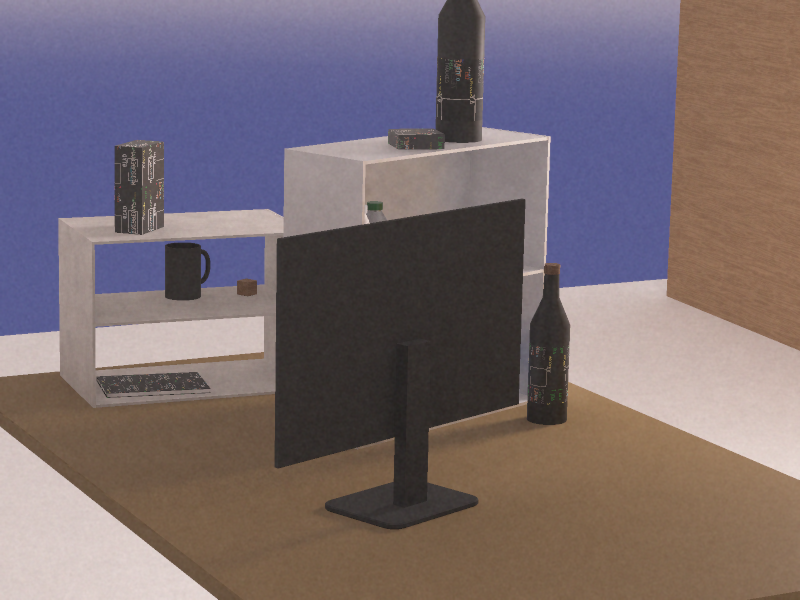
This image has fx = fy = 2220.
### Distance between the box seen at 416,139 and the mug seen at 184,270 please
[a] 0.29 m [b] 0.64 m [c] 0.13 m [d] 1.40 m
b

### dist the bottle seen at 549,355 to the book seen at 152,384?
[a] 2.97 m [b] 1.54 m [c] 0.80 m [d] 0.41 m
c

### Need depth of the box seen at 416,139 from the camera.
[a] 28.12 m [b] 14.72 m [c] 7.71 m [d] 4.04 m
d

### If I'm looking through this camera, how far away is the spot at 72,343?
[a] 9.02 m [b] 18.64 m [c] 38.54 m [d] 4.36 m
d

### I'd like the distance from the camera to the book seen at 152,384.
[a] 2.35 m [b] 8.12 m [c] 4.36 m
c

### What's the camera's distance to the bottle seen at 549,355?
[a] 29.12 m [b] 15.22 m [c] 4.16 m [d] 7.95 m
c

